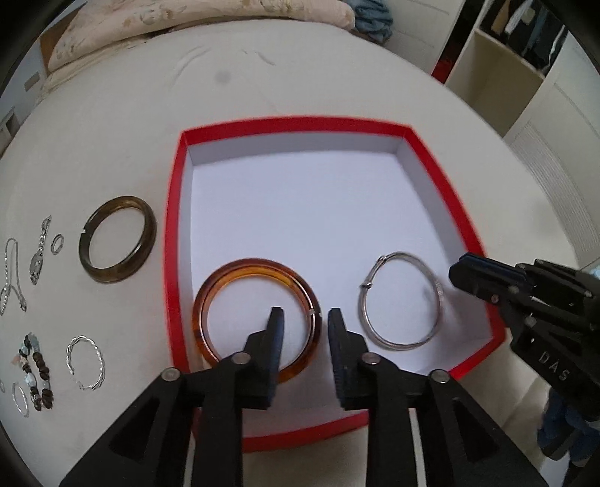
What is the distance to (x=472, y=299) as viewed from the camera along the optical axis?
0.127 metres

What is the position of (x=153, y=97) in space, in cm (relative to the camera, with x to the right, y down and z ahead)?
(-20.3, -21.1, 20.6)

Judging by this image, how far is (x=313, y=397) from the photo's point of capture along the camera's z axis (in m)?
0.108

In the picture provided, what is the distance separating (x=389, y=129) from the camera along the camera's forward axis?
0.503 feet

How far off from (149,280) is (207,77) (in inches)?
11.80

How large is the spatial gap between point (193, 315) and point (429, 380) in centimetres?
11.1

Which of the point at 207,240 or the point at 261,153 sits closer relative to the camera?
the point at 207,240

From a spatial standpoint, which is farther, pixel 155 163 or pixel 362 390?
pixel 155 163

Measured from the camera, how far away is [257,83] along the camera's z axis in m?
0.235

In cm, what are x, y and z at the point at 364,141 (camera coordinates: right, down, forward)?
(4.7, -8.9, 16.3)

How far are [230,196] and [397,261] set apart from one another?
118mm

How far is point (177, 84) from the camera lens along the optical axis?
22.6 cm

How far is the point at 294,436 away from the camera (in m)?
0.084

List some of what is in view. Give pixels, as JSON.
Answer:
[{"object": "red box", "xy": [173, 240]}, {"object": "amber bangle", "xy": [257, 313]}, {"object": "white bed", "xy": [112, 124]}]

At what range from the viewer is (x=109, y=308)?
0.101 meters

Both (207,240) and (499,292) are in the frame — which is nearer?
(499,292)

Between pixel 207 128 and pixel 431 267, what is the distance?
0.179 m

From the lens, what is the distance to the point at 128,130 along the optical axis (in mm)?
171
